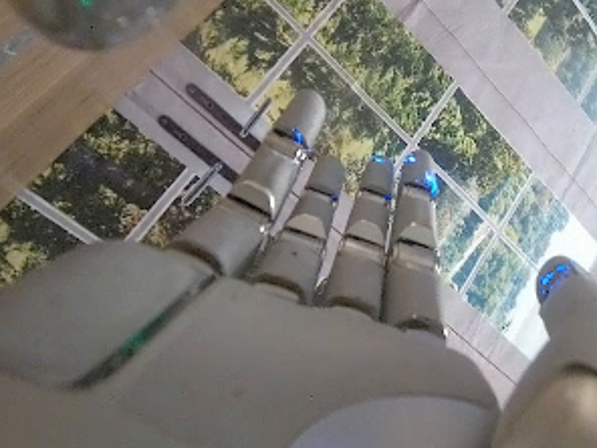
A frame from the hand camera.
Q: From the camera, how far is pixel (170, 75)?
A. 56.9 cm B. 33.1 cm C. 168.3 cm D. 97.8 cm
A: A
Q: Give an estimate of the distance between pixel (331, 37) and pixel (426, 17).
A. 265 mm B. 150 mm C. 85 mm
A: B
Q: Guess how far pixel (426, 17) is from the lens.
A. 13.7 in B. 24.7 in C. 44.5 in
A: B
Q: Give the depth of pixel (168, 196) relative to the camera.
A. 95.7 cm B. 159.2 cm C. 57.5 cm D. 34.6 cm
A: C
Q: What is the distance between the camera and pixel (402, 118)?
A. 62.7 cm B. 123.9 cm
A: A
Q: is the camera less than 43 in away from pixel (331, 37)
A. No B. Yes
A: B
